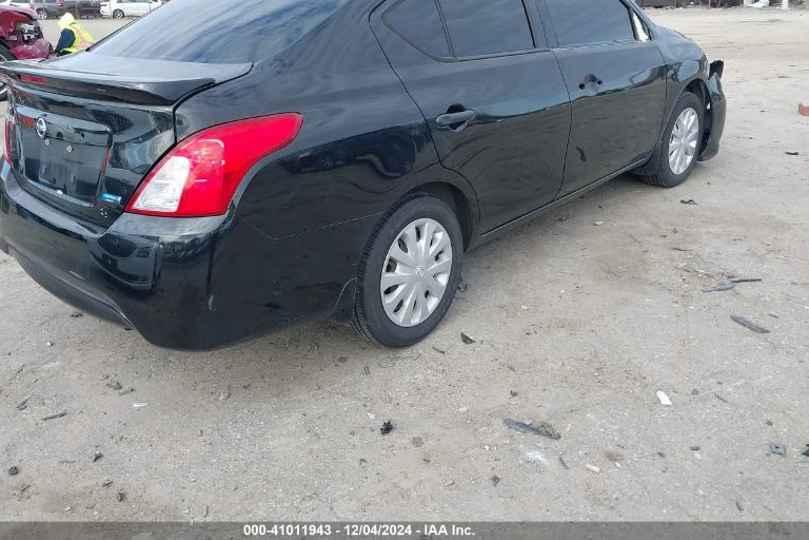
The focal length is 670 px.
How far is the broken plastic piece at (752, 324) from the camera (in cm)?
317.6
